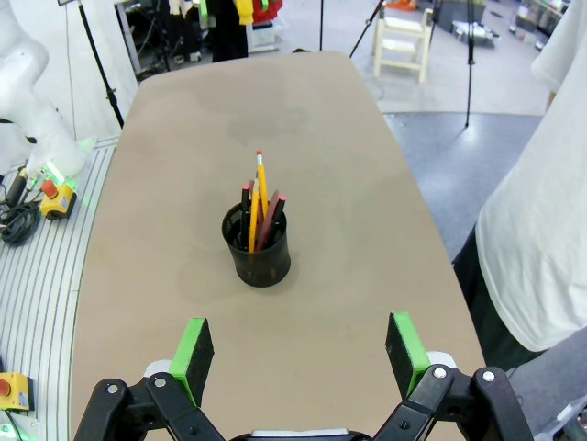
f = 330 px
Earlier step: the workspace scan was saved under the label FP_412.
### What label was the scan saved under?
The scan was saved under the label FP_412.

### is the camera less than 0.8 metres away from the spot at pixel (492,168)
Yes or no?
no

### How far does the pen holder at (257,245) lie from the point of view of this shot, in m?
approx. 0.433 metres

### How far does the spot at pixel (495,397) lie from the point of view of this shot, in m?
approx. 0.075 metres

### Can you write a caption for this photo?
A robot gripper faces a black cup of pencils on a brown tabletop.

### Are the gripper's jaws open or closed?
The gripper's jaws are open, with a wide gap between them.

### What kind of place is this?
It looks like a robotics lab or workshop, with a robot arm and tripod-like stands around a table.

